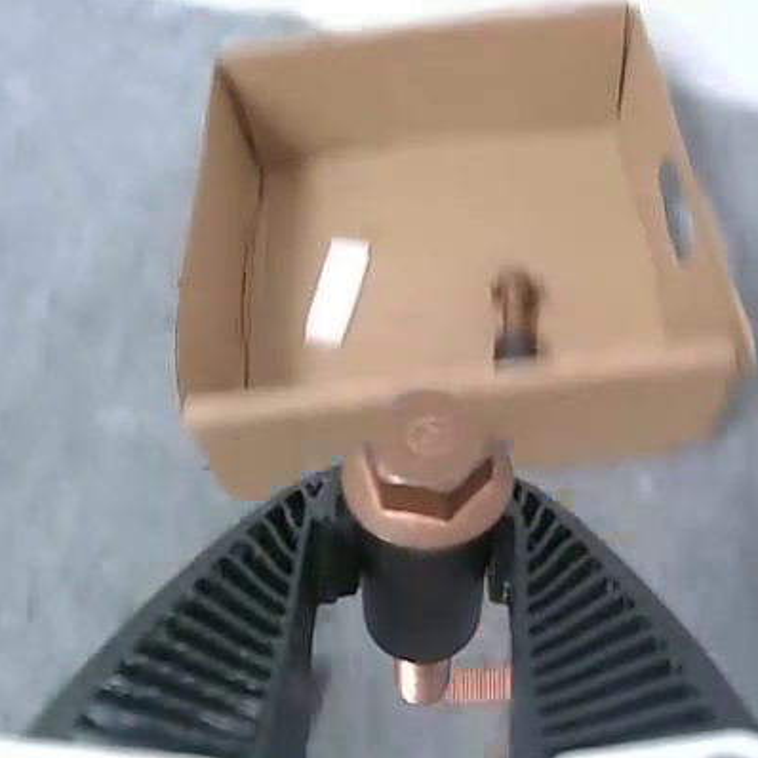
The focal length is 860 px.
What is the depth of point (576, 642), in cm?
9.2
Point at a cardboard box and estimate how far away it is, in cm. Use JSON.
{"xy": [473, 147], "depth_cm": 43.0}
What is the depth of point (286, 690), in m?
0.089
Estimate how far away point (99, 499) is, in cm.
34.1
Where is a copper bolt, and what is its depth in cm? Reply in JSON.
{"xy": [429, 680], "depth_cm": 14.1}
